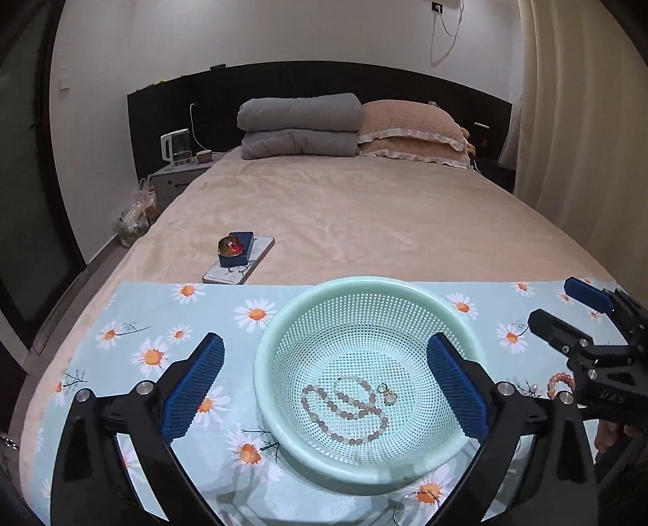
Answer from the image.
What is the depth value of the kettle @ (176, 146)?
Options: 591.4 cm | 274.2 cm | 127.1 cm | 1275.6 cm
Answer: 127.1 cm
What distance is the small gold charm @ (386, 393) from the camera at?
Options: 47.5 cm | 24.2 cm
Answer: 24.2 cm
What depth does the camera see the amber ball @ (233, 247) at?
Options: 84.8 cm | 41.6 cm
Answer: 41.6 cm
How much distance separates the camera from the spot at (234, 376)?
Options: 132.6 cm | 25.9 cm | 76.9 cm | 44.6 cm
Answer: 25.9 cm
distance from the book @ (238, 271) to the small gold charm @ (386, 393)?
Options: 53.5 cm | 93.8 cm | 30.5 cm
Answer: 30.5 cm
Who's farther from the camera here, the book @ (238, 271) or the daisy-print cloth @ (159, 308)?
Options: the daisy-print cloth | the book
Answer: the book
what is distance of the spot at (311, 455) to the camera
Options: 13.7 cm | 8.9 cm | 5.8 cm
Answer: 13.7 cm
